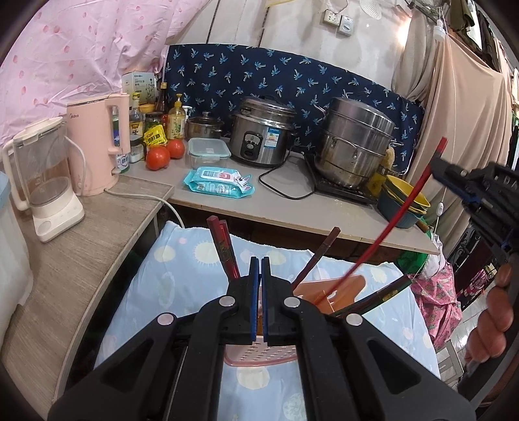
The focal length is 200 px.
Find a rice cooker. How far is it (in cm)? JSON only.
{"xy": [263, 133], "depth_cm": 68.0}
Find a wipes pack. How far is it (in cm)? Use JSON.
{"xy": [217, 180], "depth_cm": 53.6}
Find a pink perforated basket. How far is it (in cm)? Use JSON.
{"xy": [259, 356], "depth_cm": 20.4}
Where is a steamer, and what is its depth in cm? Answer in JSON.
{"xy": [355, 142], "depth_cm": 60.0}
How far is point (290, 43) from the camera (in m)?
0.763
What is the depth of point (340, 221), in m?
0.590
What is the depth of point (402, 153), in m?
0.836
